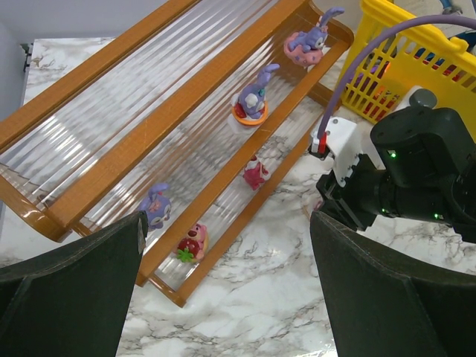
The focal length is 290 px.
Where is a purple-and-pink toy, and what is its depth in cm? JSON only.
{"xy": [156, 204], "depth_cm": 30.1}
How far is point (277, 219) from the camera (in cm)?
52.3
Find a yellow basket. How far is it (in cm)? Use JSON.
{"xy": [400, 62], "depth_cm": 45.8}
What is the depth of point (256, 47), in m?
0.284
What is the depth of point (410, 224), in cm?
54.1
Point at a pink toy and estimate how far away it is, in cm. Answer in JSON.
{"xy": [256, 175], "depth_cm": 48.5}
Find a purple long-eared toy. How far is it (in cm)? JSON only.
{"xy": [251, 96], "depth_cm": 33.8}
